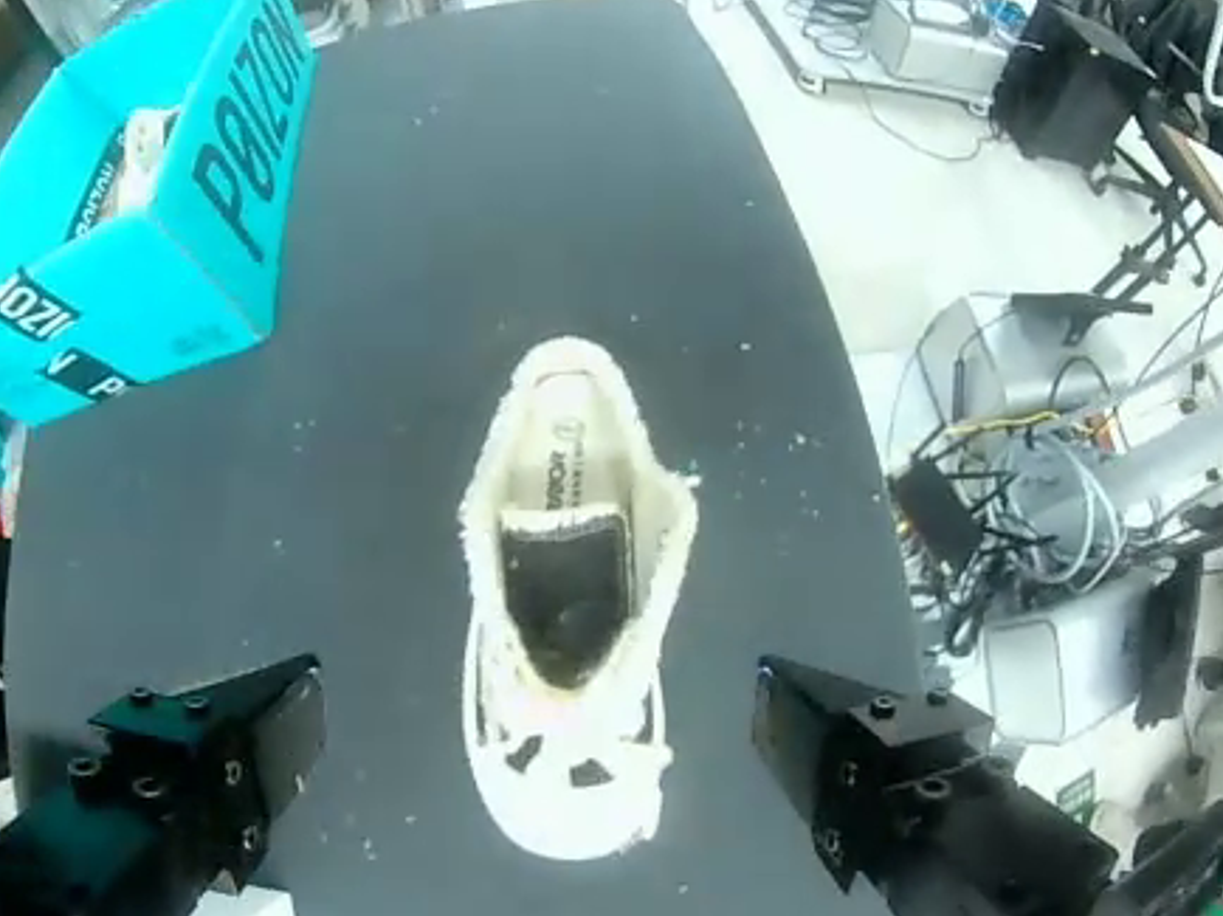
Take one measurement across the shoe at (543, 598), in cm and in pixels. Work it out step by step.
Actual span ≈ 7.7 cm
Endpoints: (472, 598), (674, 598)
Apparent span = 674 − 472 = 202 px
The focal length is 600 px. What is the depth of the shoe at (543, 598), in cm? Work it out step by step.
Distance = focal length × actual span ÷ apparent span = 600 × 7.7 ÷ 202 = 22.9 cm
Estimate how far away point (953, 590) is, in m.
0.86
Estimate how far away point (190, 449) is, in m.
0.37
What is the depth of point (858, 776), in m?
0.07
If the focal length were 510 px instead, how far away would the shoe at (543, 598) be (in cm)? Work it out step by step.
Distance = focal length × actual span ÷ apparent span = 510 × 7.7 ÷ 202 = 19.4 cm
